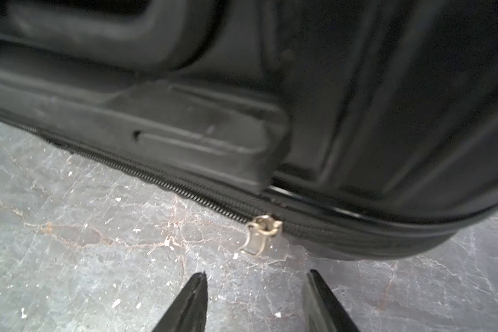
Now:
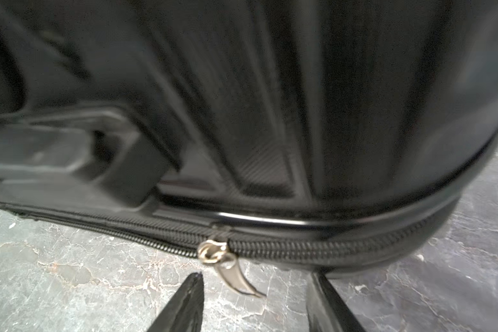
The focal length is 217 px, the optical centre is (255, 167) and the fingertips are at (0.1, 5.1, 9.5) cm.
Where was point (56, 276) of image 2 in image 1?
[55, 237]
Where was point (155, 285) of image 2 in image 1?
[178, 242]
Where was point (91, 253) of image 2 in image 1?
[96, 214]
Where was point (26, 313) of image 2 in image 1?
[23, 275]
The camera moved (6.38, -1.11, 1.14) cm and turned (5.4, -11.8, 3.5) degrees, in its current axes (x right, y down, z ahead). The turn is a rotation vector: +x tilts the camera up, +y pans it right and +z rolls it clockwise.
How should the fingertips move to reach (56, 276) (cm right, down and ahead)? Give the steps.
Match in image 1: (55, 237)
Lens distortion: small
Corrected for the turn = (55, 237) rotated by (-5.4, 11.8, -3.5) degrees = (125, 258)
Shift in x = 125 - 56 = 69 px
Pixels from centre = 125 - 255 = -130 px
Depth = (focal length · move right - pixels from centre · move ahead) / shift = (217 · 6.38 - (-130) · 1.14) / 69 = (1384.46 - (-148.2)) / 69 = 1532.66 / 69 = 22.2 cm
Right of the camera ≈ -20.4 cm
Down from the camera ≈ 10.4 cm
Offset = (right, down, depth) - fingertips = (-20.4, 10.4, 22.2) - (0.1, 5.1, 9.5) = (-20.5, 5.3, 12.7) cm
Is that point where the fingertips would close? no
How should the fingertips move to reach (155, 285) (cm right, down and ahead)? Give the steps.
Match in image 1: (178, 242)
Lens distortion: small
Corrected for the turn = (178, 242) rotated by (-5.4, 11.8, -3.5) degrees = (229, 265)
Shift in x = 229 - 155 = 74 px
Pixels from centre = 229 - 255 = -26 px
Depth = (focal length · move right - pixels from centre · move ahead) / shift = (217 · 6.38 - (-26) · 1.14) / 74 = (1384.46 - (-29.64)) / 74 = 1414.1 / 74 = 19.1 cm
Right of the camera ≈ -8.8 cm
Down from the camera ≈ 9.7 cm
Offset = (right, down, depth) - fingertips = (-8.8, 9.7, 19.1) - (0.1, 5.1, 9.5) = (-8.9, 4.6, 9.6) cm
Is that point where the fingertips would close? no
